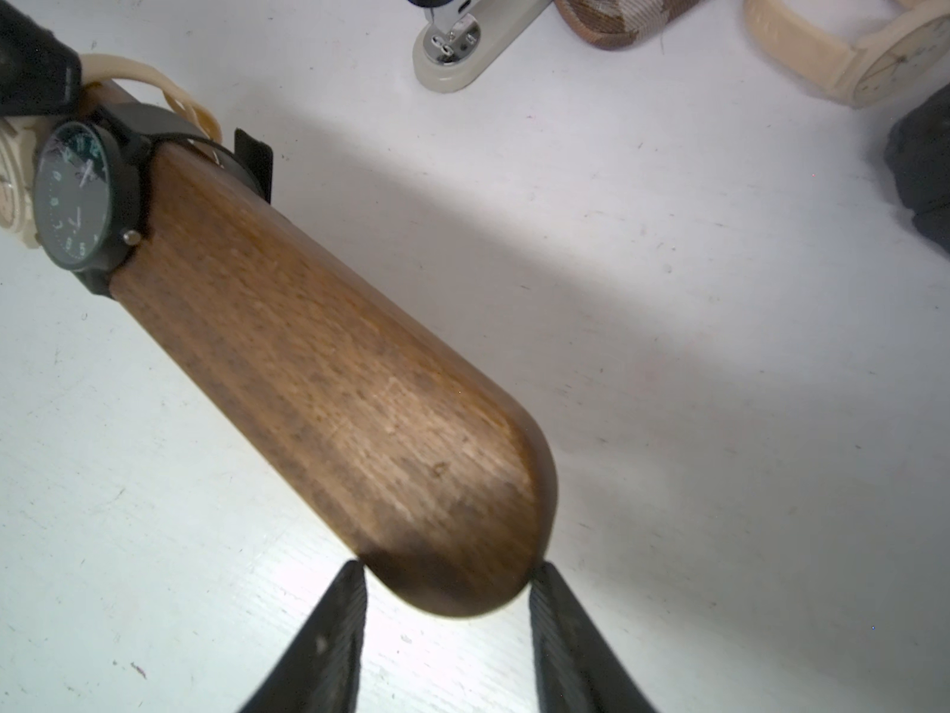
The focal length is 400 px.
Prompt: State the up/down offset of the tan watch at (x=5, y=138) from the gripper's pointing line in the gripper's frame. In cm, please.
Response: Up 8.9 centimeters

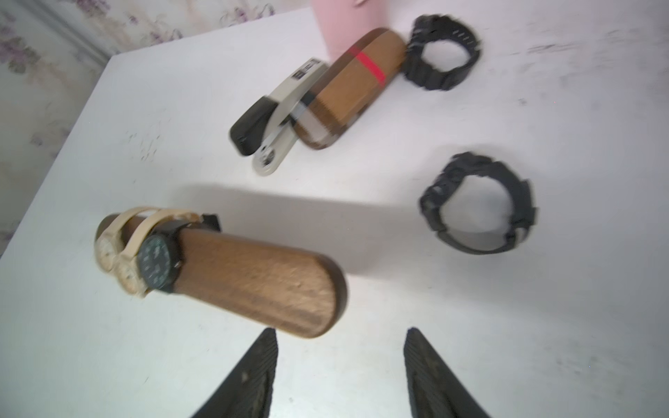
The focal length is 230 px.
Prompt: State the up/down offset of the chunky black watch at (x=468, y=164) from the gripper's pointing line in the gripper's frame. In cm, please.
Response: Up 3.5 centimeters

